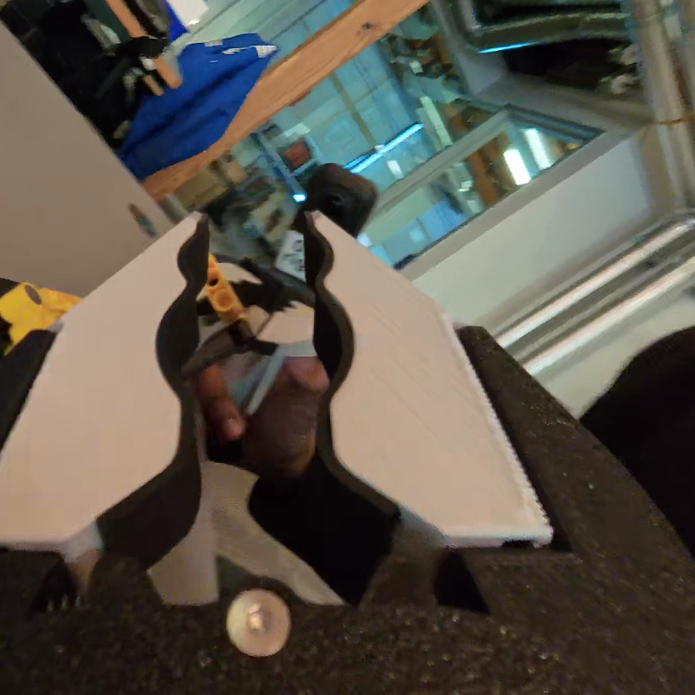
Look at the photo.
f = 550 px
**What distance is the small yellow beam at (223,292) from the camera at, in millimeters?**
176

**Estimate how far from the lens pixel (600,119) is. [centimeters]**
323.1

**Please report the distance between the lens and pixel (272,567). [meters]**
0.290

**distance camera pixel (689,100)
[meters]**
2.665

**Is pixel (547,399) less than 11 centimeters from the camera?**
Yes.

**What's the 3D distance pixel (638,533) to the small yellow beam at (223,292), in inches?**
5.2

